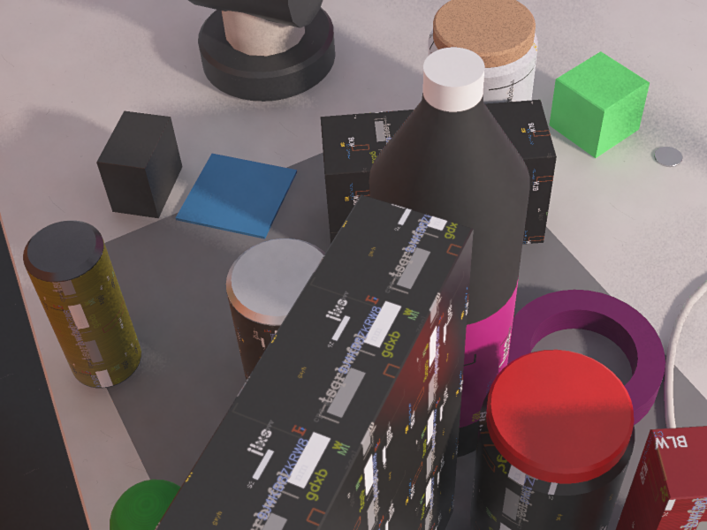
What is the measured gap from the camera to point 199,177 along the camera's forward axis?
2.959ft

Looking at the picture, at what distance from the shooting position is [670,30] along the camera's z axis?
100.9 centimetres

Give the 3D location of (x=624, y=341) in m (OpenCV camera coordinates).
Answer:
(0.199, 0.056, 0.763)

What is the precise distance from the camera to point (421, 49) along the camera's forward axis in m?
1.007

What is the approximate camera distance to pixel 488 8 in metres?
0.829

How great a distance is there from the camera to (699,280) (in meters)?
0.812

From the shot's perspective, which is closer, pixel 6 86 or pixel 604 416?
pixel 604 416

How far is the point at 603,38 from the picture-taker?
3.299ft

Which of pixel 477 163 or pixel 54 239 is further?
pixel 54 239

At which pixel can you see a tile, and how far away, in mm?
(237,195), 886 mm

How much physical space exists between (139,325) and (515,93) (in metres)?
0.349

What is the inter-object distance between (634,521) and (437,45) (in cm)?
41.3

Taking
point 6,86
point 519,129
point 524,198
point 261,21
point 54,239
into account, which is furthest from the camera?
point 6,86

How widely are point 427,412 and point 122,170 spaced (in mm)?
427

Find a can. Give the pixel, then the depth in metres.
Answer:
(83, 302), 0.689 metres

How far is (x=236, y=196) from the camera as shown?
2.904ft

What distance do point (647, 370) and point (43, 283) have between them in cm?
41.7

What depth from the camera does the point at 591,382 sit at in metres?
0.585

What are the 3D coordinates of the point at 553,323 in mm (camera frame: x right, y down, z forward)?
(150, 44, 775)
